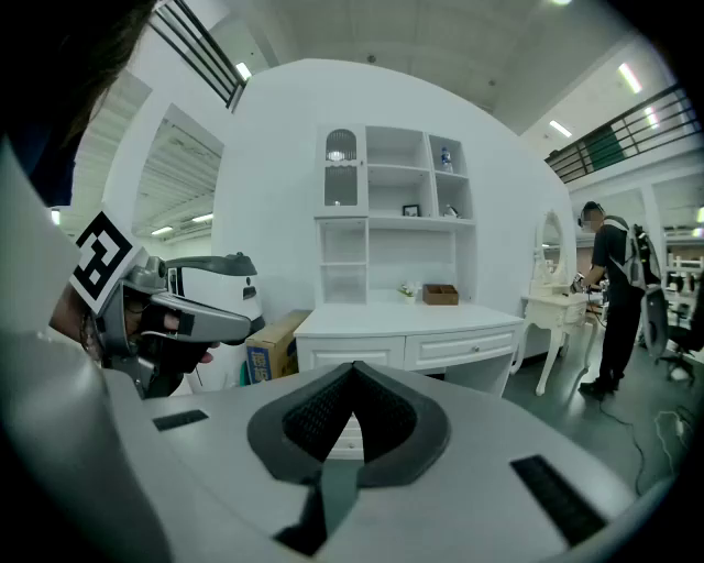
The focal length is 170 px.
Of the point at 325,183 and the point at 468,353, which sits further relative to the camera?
the point at 325,183

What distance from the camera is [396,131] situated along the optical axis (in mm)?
843

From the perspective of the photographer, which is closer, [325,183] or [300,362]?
[300,362]

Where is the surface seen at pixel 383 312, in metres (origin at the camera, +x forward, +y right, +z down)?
(0.798, 0.142, 0.160)

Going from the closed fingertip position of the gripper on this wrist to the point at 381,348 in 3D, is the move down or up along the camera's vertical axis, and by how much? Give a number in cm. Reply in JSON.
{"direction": "down", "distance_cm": 18.0}

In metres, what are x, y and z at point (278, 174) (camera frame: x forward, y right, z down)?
(1.137, -0.606, -0.852)

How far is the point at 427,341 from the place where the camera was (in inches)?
21.55

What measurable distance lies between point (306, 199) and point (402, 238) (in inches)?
29.93

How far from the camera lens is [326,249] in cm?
106.2

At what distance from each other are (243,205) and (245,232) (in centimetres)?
24.6

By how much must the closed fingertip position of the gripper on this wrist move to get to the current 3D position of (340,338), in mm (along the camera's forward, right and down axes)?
(429, -39, 140)

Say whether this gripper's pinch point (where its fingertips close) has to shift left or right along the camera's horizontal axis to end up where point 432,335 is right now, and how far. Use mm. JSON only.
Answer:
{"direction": "right", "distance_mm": 287}

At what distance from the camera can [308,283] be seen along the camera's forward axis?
3.891 ft

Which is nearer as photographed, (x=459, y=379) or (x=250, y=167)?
(x=459, y=379)

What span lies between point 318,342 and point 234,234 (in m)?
1.24

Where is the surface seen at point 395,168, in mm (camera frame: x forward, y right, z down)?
(857, 241, -656)

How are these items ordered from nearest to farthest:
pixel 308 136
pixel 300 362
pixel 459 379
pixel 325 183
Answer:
pixel 300 362
pixel 325 183
pixel 459 379
pixel 308 136

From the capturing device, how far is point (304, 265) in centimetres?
117.9

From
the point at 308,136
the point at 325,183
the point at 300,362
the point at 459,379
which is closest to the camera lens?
the point at 300,362

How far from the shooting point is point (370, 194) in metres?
1.08

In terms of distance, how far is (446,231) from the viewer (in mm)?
1117

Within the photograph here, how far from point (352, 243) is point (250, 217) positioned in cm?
86.8

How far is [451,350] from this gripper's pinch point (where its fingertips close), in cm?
62.1

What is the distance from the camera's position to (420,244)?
114.2 centimetres

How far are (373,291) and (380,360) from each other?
0.60 m

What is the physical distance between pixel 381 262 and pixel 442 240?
49.8cm

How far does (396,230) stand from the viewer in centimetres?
113.5
